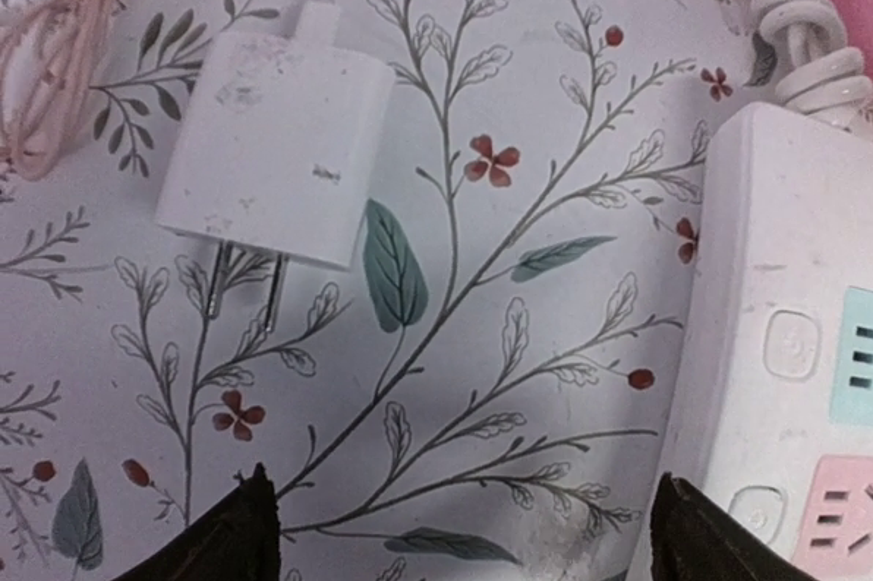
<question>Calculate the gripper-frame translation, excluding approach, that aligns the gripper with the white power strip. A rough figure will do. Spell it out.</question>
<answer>Three inches to the right, then one inch up.</answer>
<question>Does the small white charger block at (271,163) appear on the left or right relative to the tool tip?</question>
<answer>Left.</answer>
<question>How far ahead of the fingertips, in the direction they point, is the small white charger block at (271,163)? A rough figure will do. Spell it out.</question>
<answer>One inch.</answer>
